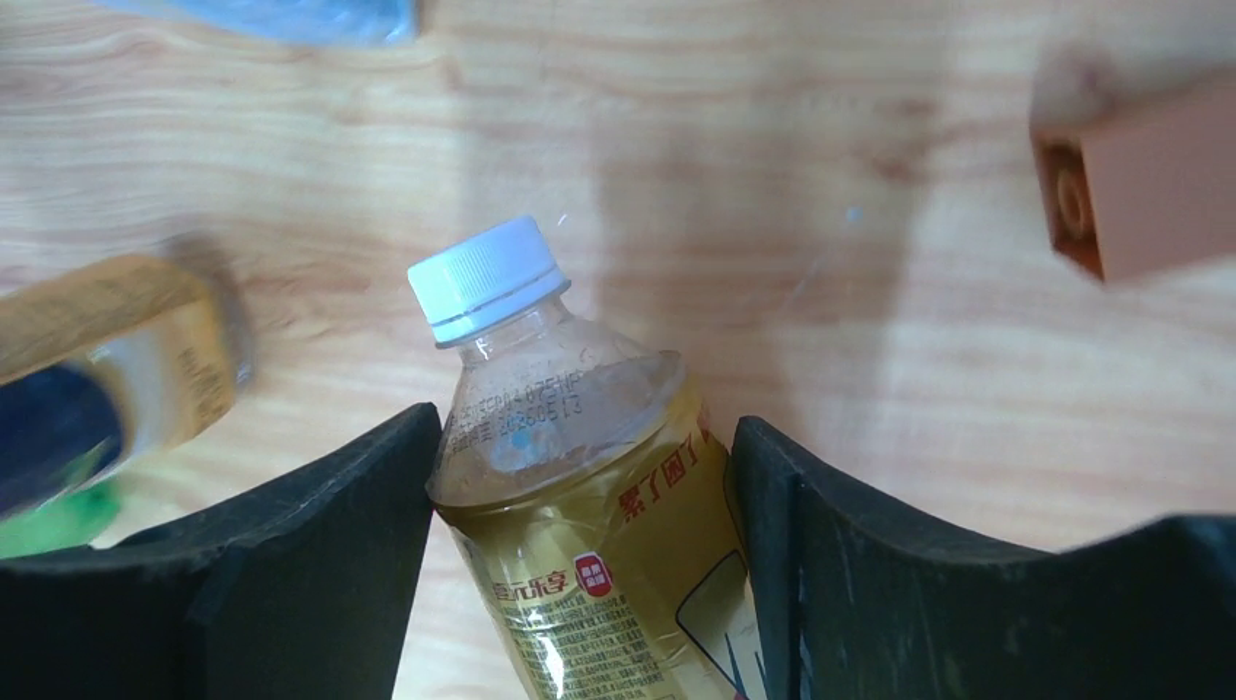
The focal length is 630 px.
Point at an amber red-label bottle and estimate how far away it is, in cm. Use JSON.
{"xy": [611, 525], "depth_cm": 11.8}
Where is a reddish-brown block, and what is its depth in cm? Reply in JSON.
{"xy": [1144, 188], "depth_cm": 11.9}
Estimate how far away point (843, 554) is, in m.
0.078
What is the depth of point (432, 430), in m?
0.141
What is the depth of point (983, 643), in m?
0.052
